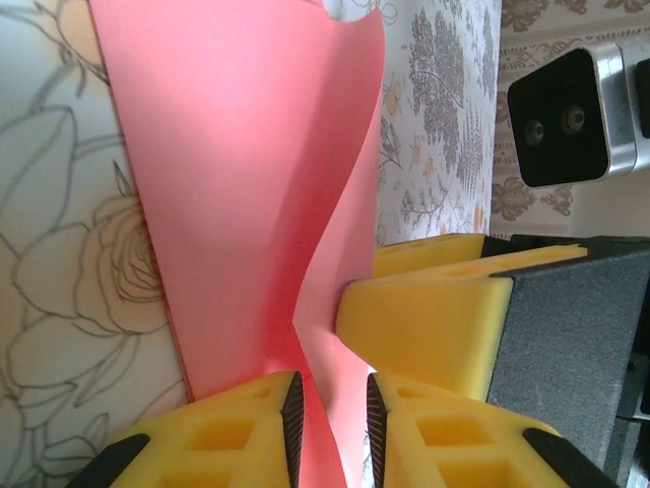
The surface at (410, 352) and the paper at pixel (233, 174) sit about 0.06 metres from each other.
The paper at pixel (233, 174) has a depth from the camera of 0.09 metres.
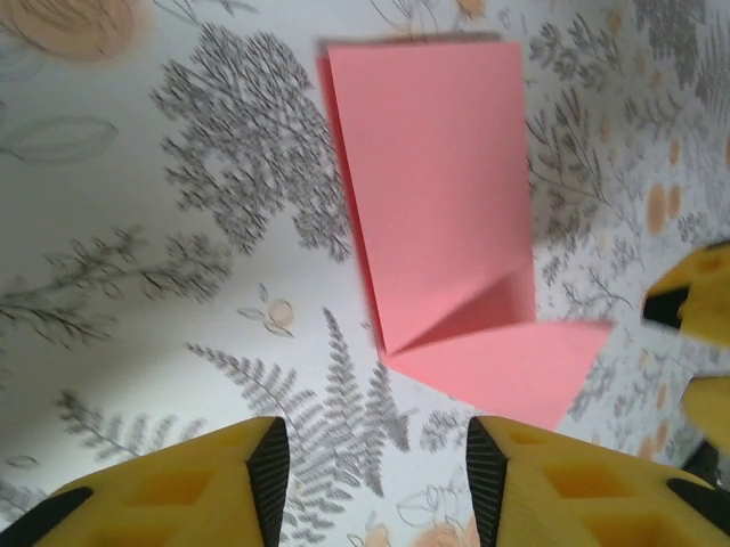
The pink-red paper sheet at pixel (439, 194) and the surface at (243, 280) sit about 0.09 metres from each other.
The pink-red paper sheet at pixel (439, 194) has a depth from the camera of 0.17 metres.
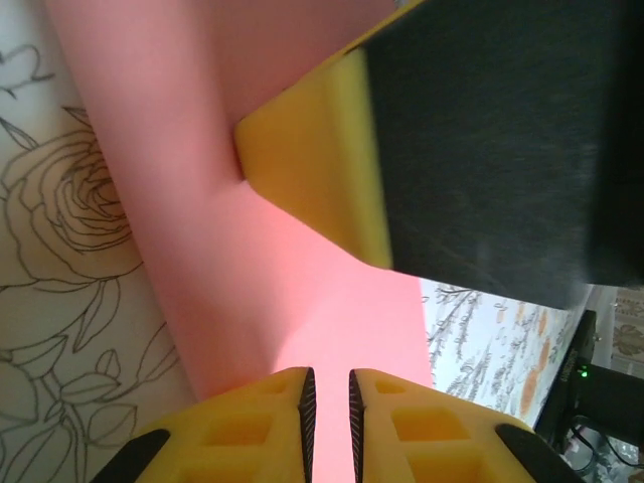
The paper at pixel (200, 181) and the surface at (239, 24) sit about 0.03 metres from each other.
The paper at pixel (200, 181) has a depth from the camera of 0.08 metres.
